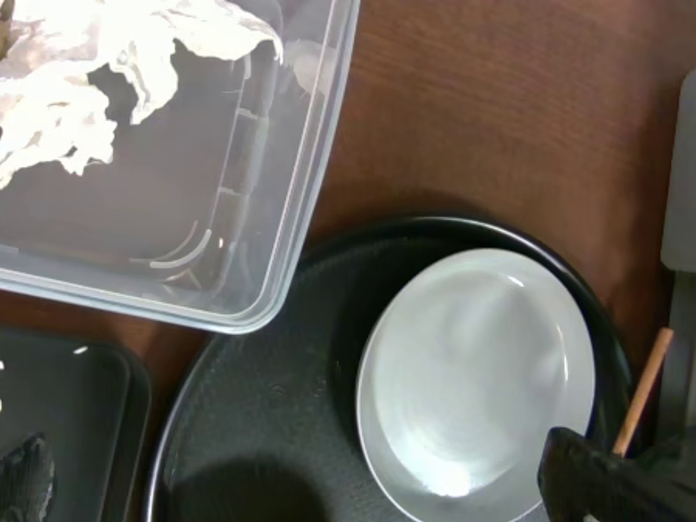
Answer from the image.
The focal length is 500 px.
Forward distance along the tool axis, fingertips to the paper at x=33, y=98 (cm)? About 17.0cm.
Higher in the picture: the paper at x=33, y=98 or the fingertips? In the picture, the paper at x=33, y=98 appears higher than the fingertips.
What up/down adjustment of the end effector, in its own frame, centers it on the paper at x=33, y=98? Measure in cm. Shift 4.6cm up.
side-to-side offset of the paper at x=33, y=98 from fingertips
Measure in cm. Should be 12.2cm to the left.
